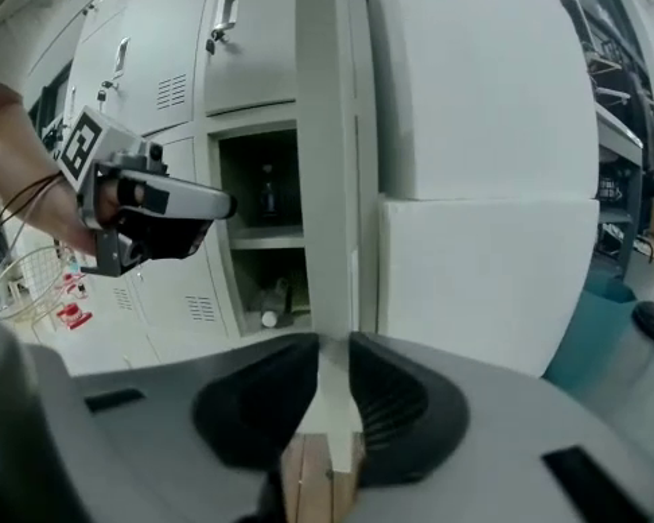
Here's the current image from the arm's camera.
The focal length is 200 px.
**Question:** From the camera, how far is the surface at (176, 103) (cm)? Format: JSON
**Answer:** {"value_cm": 26.1}

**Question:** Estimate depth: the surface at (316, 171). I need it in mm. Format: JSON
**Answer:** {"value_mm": 88}

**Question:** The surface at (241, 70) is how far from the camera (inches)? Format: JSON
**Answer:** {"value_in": 9.3}

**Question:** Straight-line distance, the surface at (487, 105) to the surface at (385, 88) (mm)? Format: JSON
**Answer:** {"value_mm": 164}

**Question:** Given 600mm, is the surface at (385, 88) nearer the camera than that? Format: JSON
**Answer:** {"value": true}

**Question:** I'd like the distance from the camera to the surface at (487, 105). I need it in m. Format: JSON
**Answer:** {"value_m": 0.199}

